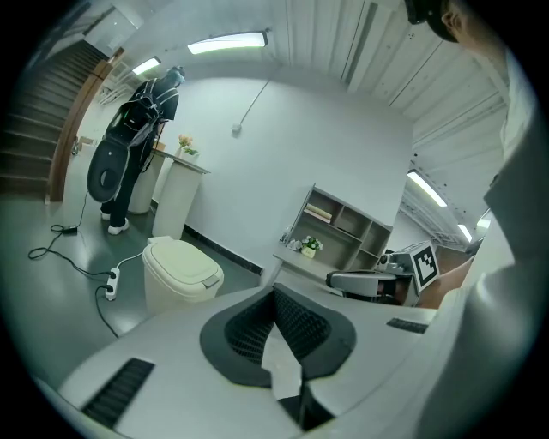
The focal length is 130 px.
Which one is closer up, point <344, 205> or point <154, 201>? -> point <344, 205>
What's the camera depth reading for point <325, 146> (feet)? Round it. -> 4 ft
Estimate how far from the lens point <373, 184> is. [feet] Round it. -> 4 ft
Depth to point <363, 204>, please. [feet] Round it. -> 4 ft
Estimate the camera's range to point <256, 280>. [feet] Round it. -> 4 ft
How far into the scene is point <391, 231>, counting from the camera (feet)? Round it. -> 4 ft
